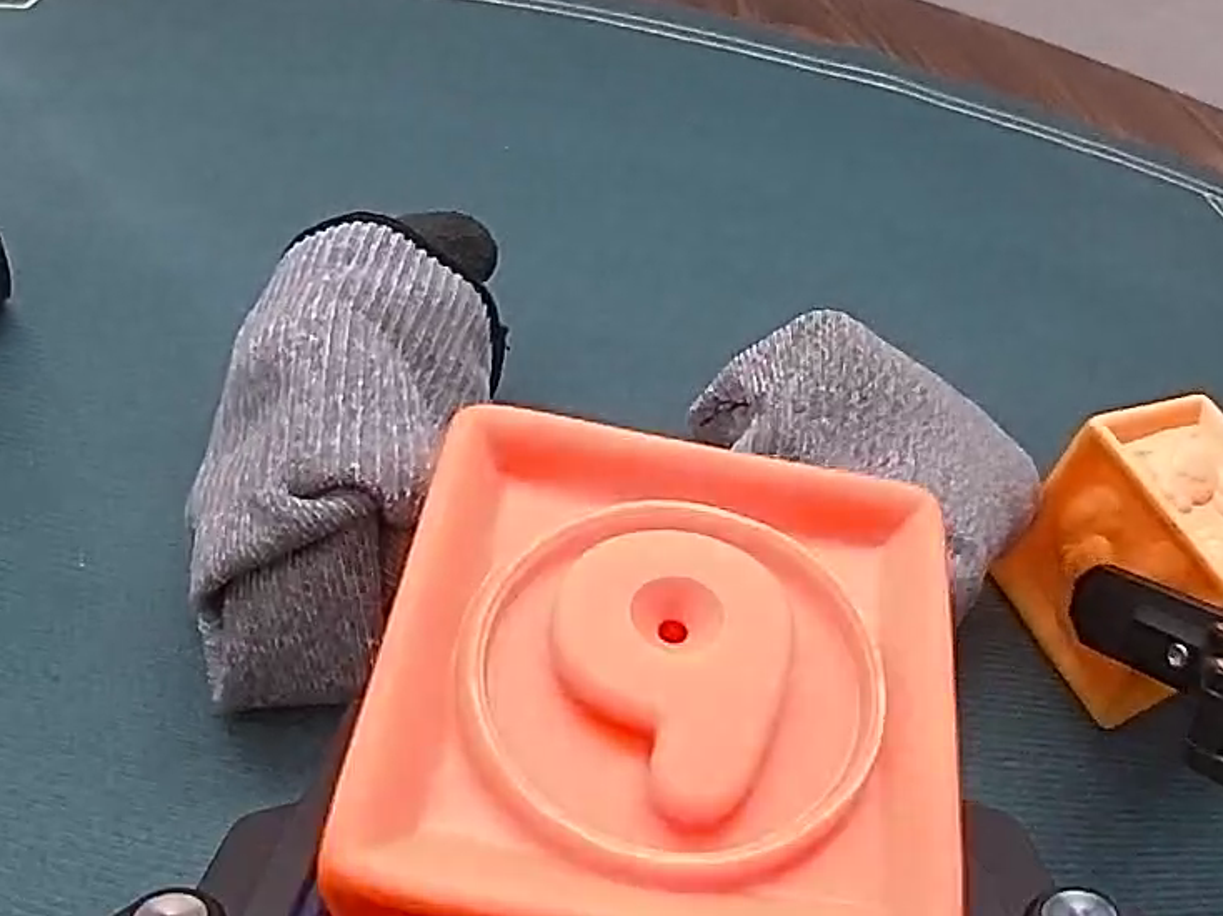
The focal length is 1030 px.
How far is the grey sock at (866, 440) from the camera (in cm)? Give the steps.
Actual span ~ 6.8 cm
Opposite edges: (740, 353), (1012, 540)
Apparent span = sqrt((1012 - 740)**2 + (540 - 353)**2) = 330 px
Depth = focal length * actual span / apparent span = 1030 * 6.8 / 330 = 21.2 cm
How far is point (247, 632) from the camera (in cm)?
16.1
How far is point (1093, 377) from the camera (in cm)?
33.2
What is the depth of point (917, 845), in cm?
8.0
